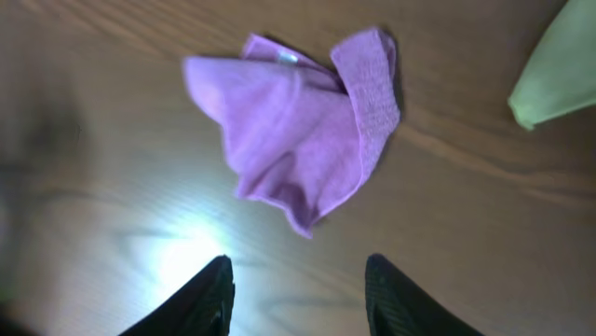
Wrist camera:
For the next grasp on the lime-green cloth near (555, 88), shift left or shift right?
Right.
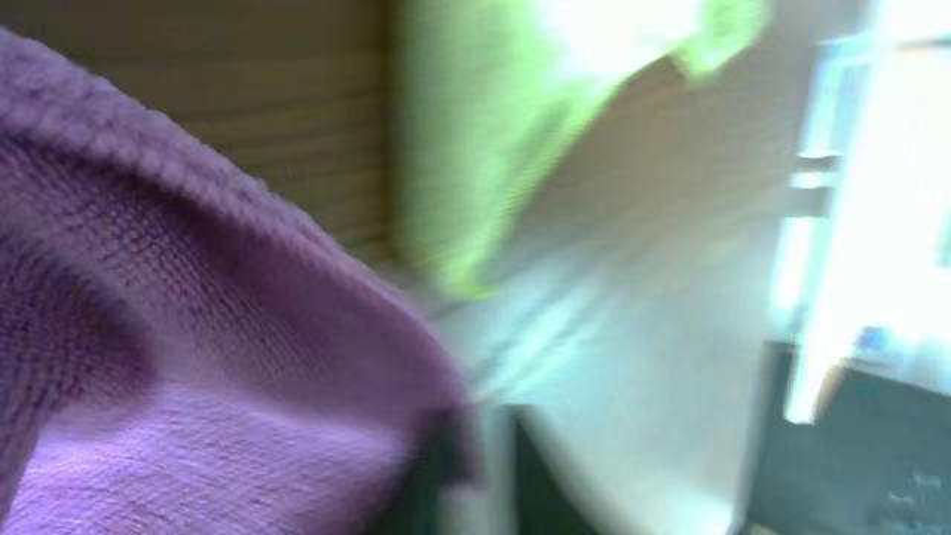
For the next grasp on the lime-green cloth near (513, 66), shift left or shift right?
Right.
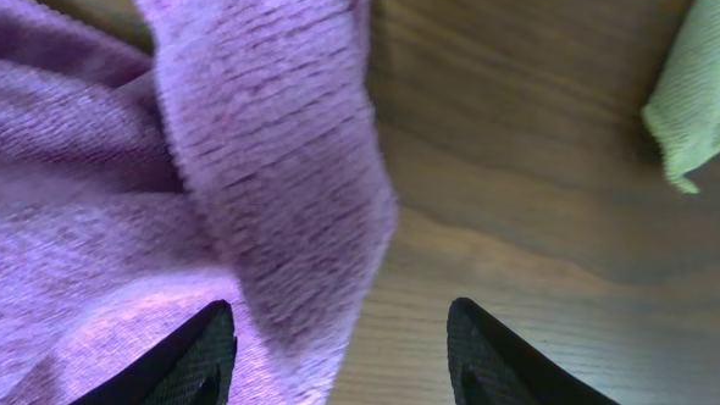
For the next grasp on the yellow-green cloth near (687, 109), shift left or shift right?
Right.
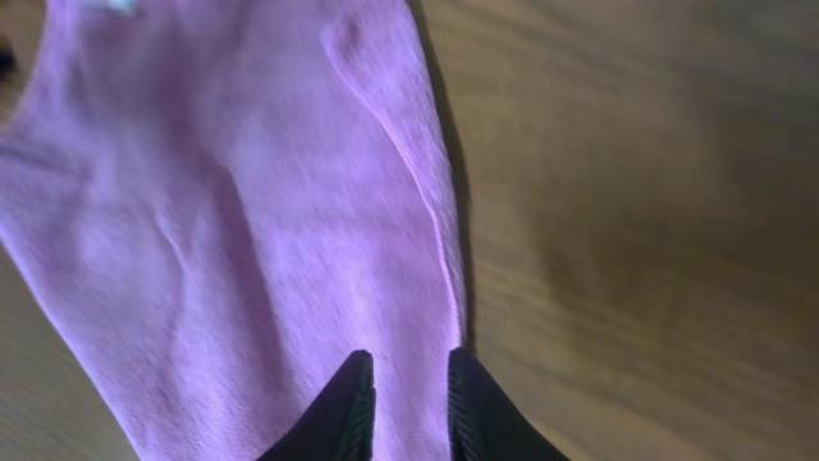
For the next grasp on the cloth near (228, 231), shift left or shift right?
Left.
